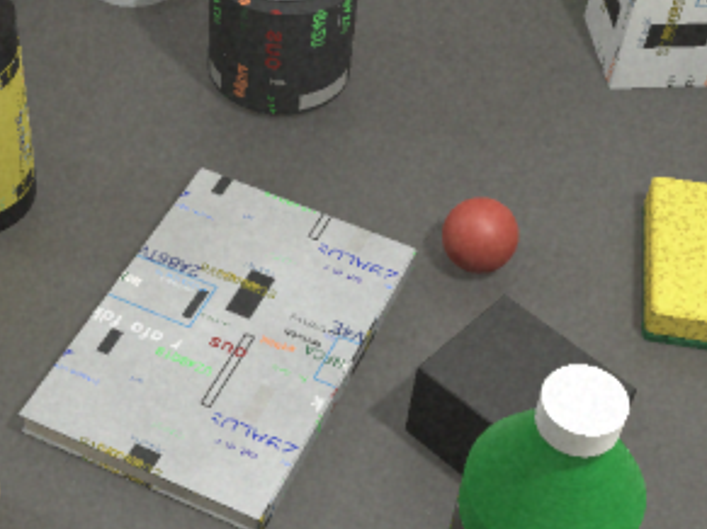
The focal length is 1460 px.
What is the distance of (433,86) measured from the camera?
0.871 metres

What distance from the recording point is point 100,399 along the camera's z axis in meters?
0.684

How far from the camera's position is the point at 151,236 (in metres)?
0.754

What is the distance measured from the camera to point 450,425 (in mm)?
673

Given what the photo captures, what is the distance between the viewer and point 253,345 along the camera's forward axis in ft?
2.337

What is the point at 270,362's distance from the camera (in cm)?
70.6

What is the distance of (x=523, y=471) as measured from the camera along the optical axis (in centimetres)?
51.9

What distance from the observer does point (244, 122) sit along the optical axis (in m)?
0.837
